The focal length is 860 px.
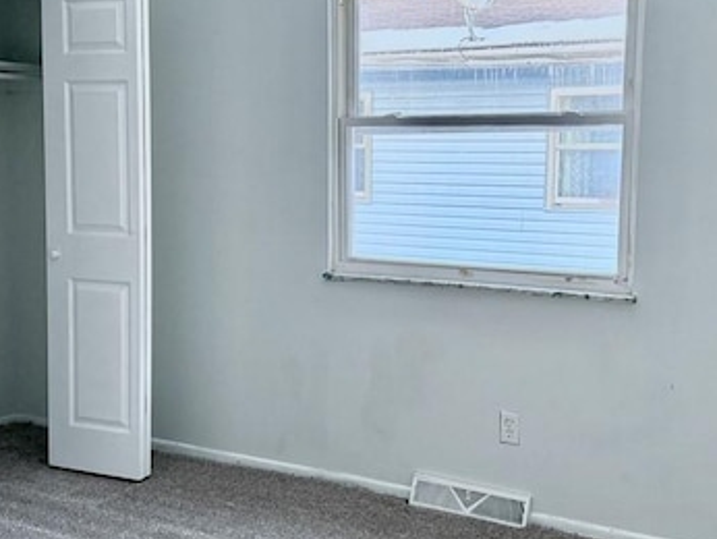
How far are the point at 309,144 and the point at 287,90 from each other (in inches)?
9.3

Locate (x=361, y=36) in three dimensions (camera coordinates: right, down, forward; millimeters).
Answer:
(13, -907, 3317)

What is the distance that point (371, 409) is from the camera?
11.2ft

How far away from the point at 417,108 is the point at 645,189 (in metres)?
0.91

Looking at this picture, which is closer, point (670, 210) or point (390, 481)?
point (670, 210)

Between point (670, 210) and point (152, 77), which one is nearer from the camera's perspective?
point (670, 210)

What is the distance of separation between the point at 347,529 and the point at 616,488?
96 centimetres

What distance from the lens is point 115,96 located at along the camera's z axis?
3.38 m

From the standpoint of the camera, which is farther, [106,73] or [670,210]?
[106,73]

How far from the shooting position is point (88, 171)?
3.46 metres

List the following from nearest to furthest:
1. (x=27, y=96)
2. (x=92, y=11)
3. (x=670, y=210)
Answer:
1. (x=670, y=210)
2. (x=92, y=11)
3. (x=27, y=96)

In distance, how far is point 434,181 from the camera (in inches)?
128

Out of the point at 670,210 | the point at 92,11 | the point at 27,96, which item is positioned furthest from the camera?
the point at 27,96

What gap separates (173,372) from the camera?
3844mm

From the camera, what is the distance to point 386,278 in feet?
10.8

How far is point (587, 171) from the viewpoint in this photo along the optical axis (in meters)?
2.96

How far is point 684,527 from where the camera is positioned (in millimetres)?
2877

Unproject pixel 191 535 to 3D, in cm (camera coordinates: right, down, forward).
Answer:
(-58, 92, 302)

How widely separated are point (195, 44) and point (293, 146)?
634mm

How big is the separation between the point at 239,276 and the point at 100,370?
2.22 ft

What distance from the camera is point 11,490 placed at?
341cm

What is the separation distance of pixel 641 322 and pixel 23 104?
3.01 m

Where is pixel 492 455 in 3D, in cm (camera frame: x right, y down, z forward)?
(50, 69, 319)
